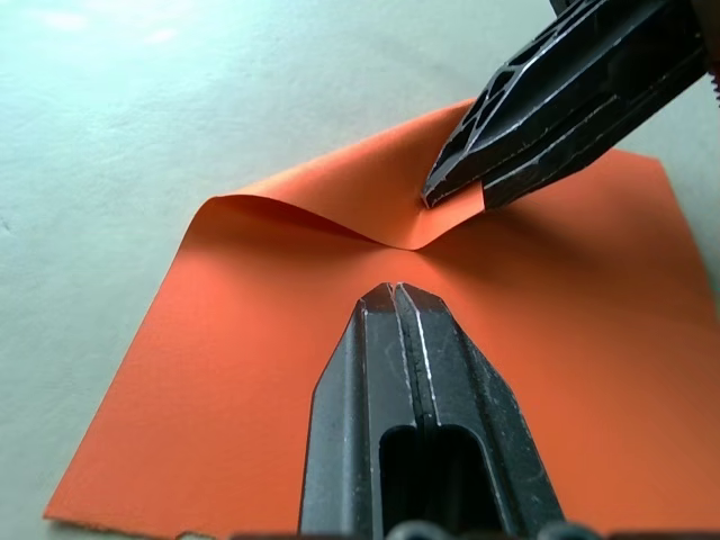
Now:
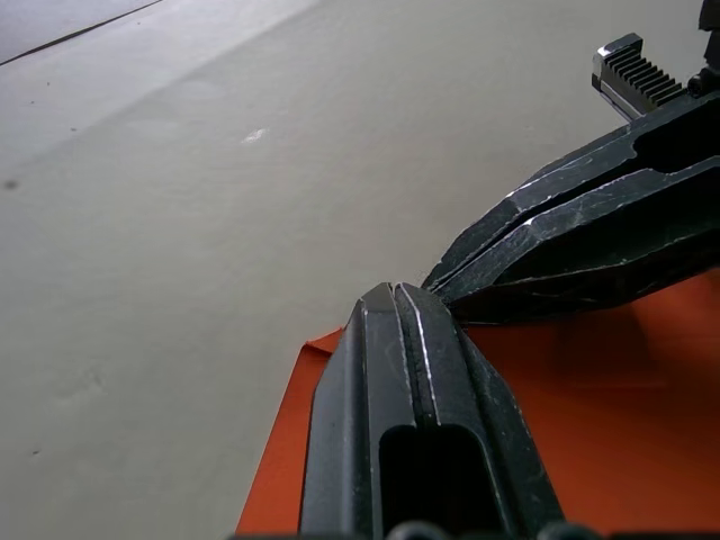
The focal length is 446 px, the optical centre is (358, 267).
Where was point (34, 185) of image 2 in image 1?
out of view
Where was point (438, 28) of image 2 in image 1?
out of view
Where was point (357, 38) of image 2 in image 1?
out of view
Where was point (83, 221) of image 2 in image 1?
out of view
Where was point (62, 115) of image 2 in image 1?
out of view
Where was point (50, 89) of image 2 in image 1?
out of view
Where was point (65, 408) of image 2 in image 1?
out of view
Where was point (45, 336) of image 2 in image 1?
out of view
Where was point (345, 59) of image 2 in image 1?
out of view
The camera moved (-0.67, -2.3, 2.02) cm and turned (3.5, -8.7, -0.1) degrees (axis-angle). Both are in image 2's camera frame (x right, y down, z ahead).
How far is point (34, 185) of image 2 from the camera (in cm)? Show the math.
Match in image 1: out of view, so can't triangulate
Depth by eye ≈ 12.8 cm
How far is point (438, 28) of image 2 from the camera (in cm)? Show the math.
Match in image 1: out of view, so can't triangulate
Depth by eye ≈ 20.1 cm
